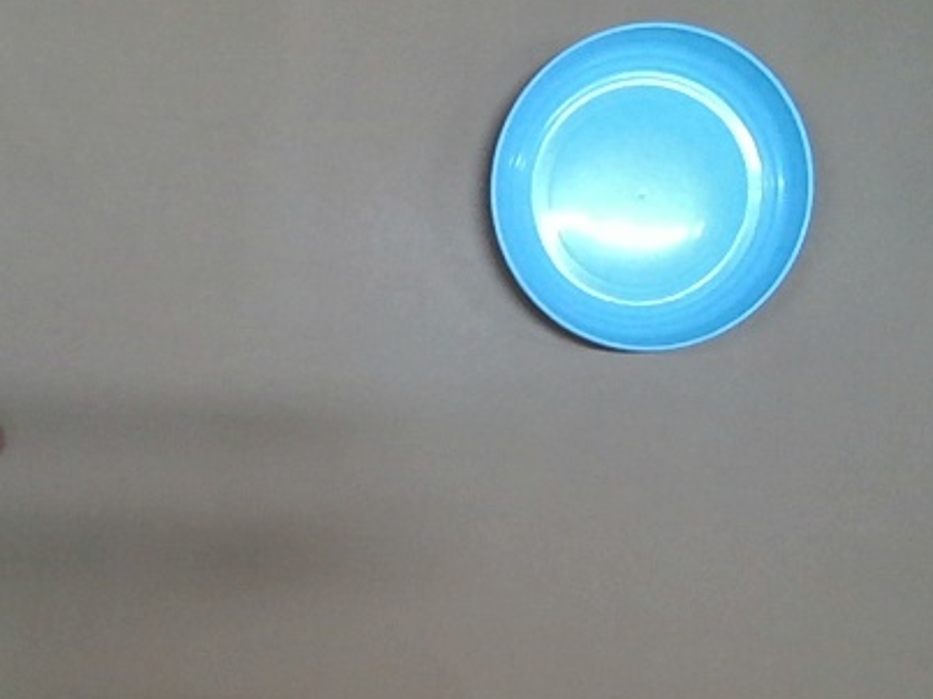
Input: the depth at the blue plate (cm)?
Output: 56.0 centimeters.
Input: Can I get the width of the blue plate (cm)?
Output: 19.6 centimeters.
